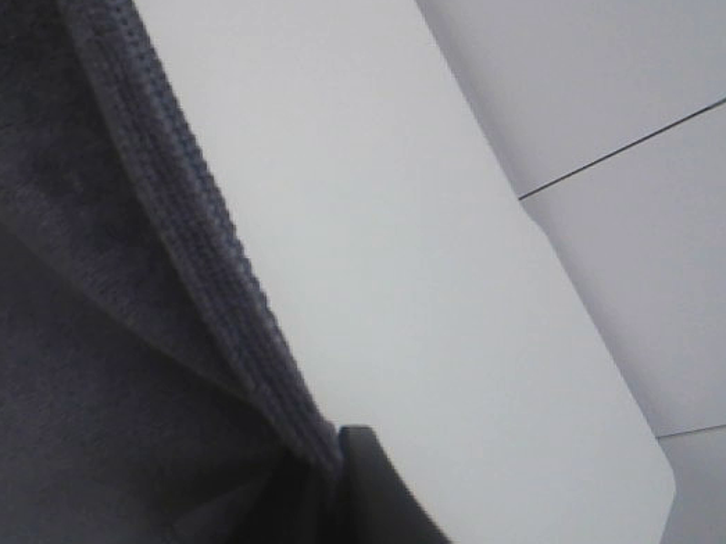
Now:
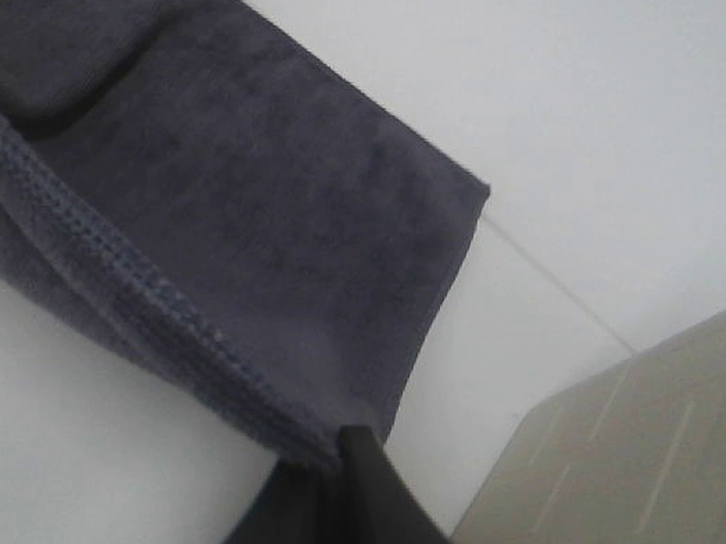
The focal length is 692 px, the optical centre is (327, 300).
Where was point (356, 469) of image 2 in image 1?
on the gripper
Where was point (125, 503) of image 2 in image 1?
out of view
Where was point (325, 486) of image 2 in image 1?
on the gripper
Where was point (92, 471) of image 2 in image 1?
out of view
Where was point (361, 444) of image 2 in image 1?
on the gripper
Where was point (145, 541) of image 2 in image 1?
out of view
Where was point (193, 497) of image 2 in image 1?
out of view
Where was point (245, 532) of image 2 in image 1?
on the gripper
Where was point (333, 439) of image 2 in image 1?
on the gripper
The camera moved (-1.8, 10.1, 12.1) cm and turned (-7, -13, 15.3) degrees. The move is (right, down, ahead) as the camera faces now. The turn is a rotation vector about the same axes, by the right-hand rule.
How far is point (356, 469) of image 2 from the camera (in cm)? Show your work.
Same point in image 1: it moves with the camera, so can't triangulate
Depth ~ 10.0 cm
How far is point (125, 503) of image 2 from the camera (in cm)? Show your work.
Same point in image 1: out of view, so can't triangulate
Depth ~ 24.6 cm
